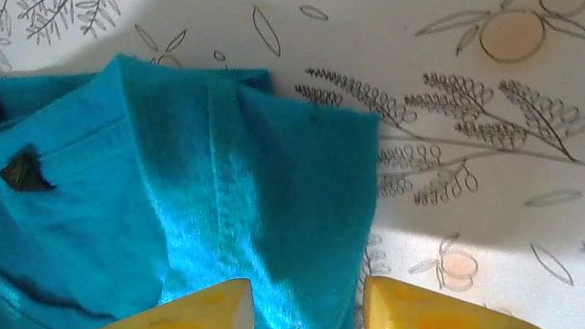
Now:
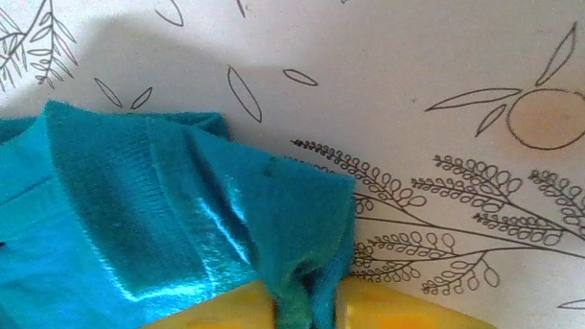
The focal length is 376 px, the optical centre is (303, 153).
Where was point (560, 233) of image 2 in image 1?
[524, 136]
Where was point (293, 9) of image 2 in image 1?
out of view
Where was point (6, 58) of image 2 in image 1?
[55, 12]
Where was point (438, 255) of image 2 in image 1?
[427, 166]
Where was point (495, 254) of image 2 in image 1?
[473, 161]
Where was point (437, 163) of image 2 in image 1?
[425, 81]
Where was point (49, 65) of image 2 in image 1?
[94, 16]
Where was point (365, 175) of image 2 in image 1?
[367, 96]
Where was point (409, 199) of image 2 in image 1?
[402, 116]
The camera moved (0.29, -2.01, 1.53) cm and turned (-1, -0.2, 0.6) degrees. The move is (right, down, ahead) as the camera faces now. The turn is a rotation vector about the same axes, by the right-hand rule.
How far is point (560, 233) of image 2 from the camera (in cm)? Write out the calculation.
Same point in image 1: (524, 136)
Lens distortion: small
Corrected for the turn = (524, 136) rotated by (1, 0.2, -0.6) degrees = (526, 127)
Parallax in y = 127 − 233 = -106 px
Pixels from centre = 127 − 153 = -26 px
Depth = (focal length × move down − pixels from centre × move ahead) / parallax = (376 × (-2.01) − (-26) × 1.53) / (-106) = (-755.76 − (-39.78)) / (-106) = -715.98 / (-106) = 6.8 cm
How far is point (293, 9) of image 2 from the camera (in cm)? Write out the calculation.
Same point in image 1: out of view, so can't triangulate
Depth by eye ≈ 6.7 cm
